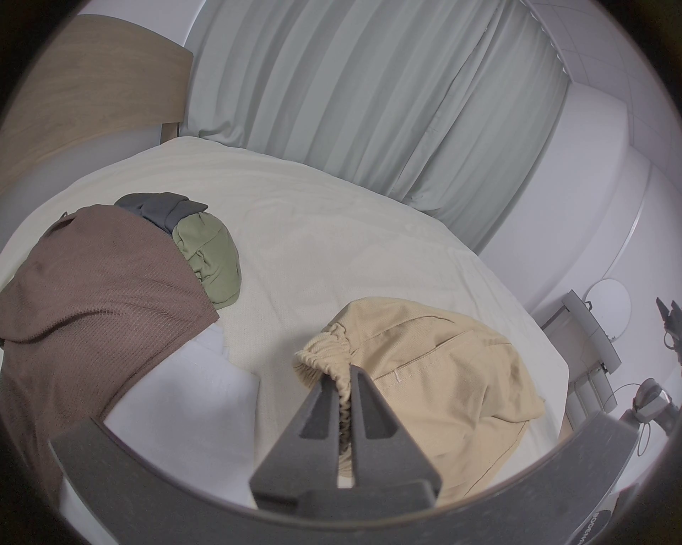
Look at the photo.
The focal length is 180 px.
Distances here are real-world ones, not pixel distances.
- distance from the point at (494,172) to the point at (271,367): 197.4 centimetres
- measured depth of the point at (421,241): 67.3 centimetres
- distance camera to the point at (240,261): 24.3 centimetres
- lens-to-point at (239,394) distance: 12.1 centimetres
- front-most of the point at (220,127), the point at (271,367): The point at (271,367)
